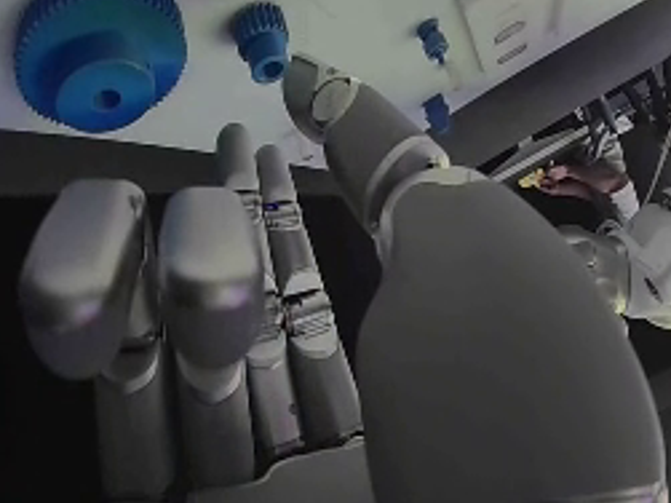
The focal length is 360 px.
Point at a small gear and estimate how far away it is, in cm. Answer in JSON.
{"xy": [260, 33], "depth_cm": 12.8}
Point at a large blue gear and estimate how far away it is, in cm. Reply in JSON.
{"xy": [100, 44], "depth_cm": 8.7}
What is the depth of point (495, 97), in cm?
37.0
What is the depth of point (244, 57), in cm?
13.3
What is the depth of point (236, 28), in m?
0.131
